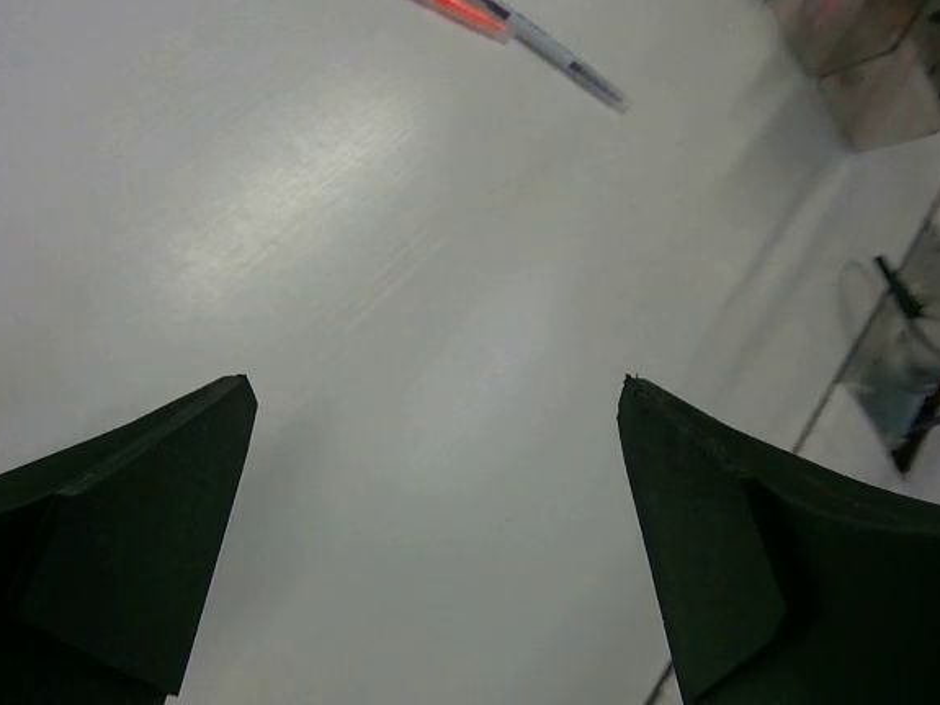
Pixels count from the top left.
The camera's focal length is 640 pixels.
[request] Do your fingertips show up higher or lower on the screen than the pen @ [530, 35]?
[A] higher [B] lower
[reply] B
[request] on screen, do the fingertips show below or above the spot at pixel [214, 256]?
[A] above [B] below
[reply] B
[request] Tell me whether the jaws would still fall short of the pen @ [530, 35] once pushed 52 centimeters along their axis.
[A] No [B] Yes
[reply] A
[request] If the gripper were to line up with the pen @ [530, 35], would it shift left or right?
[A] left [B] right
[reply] B
